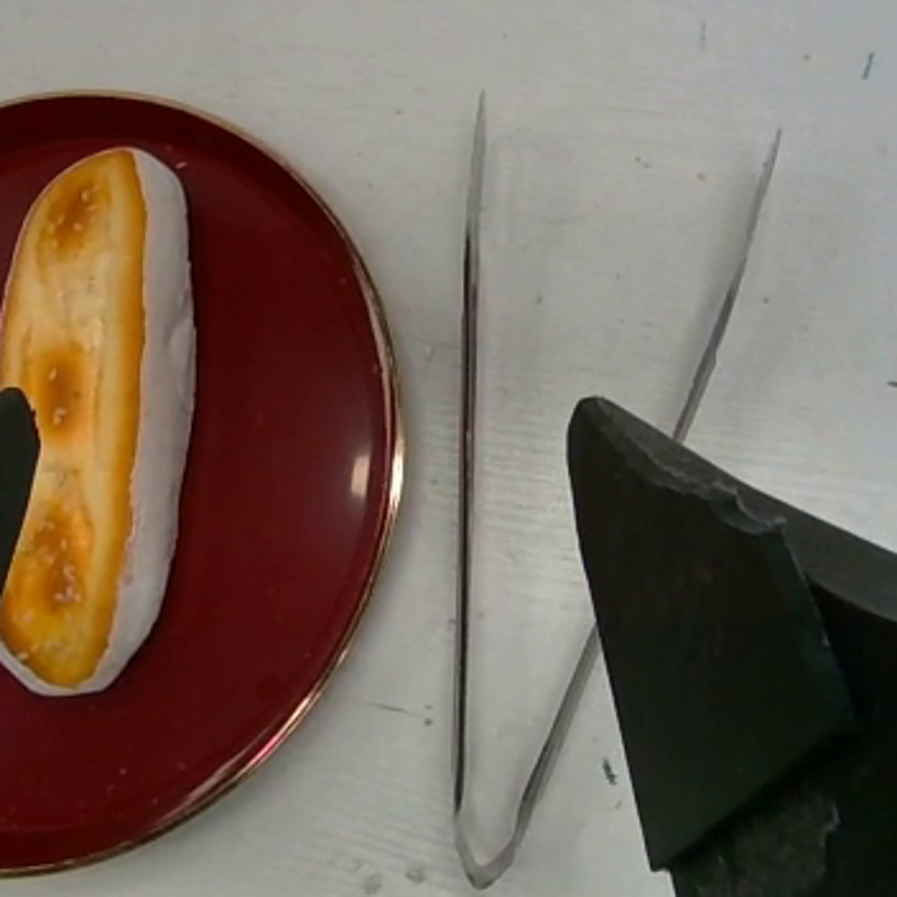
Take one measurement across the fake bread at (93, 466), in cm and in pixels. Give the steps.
Real size ~ 20.1 cm
Edges: (91, 692), (96, 157)
Apparent size = sqrt((96 - 91)**2 + (692 - 157)**2) = 535 px
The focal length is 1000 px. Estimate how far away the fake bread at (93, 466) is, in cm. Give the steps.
Distance = focal length * real size / apparent size = 1000 * 20.1 / 535 = 37.6 cm
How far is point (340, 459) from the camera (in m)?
0.38
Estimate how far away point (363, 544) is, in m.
0.37
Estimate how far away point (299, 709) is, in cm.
33.8
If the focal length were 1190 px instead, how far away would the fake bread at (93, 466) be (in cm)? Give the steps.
Distance = focal length * real size / apparent size = 1190 * 20.1 / 535 = 44.7 cm
